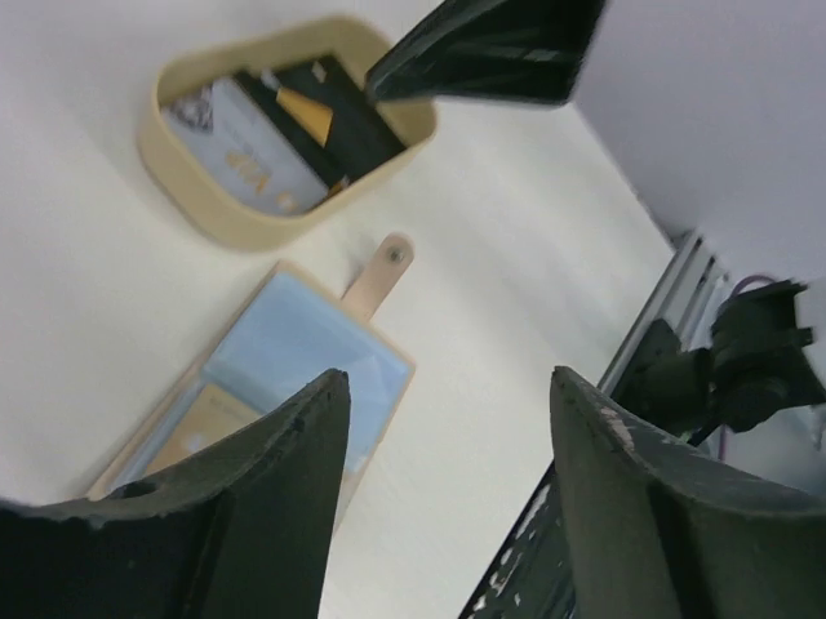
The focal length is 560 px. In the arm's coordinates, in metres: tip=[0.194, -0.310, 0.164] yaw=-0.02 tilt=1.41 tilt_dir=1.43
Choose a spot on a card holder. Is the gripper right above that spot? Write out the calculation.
Card holder: pixel (287, 348)
Going straight down, the gripper lands at: (249, 479)
Gap right in the picture: about 0.006 m
Gap up in the picture: about 0.066 m
Picture right, in the arm's axes = (cos(yaw), sin(yaw)) = (cos(-0.02), sin(-0.02)) = (1.000, -0.020)
Picture up, in the arm's axes = (-sin(yaw), cos(yaw)) = (0.020, 1.000)
Move = gap right * picture right + gap up * picture up = 0.006 * (1.000, -0.020) + 0.066 * (0.020, 1.000) = (0.007, 0.066) m
Target = tip + move = (0.194, -0.310) + (0.007, 0.066) = (0.201, -0.244) m
Distance to move = sqrt(0.007^2 + 0.066^2) = 0.066 m
Lined up (within 0.02 m)? 0.066 >= 0.02, so no
